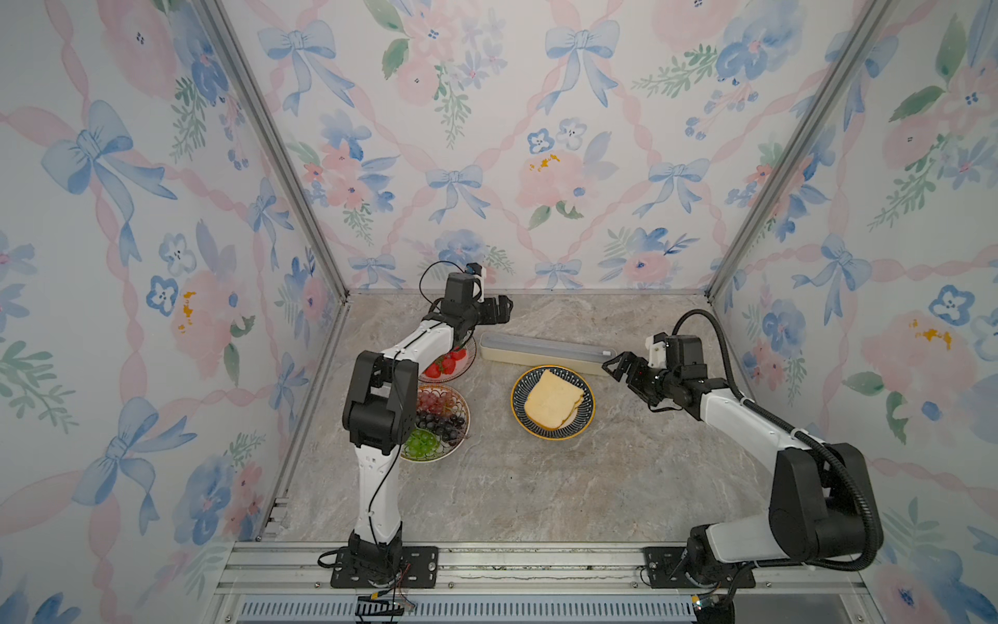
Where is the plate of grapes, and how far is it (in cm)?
(445, 416), 92.9 cm
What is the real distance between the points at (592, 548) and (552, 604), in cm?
12.9
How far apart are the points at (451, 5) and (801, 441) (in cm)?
91.6
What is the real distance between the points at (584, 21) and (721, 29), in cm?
26.5
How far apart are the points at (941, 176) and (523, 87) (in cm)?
73.8
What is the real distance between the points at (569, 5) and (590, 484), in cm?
96.2
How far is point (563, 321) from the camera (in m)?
1.167
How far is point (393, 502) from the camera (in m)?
0.653
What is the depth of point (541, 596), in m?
0.741
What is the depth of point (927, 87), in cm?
63.8
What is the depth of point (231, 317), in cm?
75.9
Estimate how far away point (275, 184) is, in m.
0.926
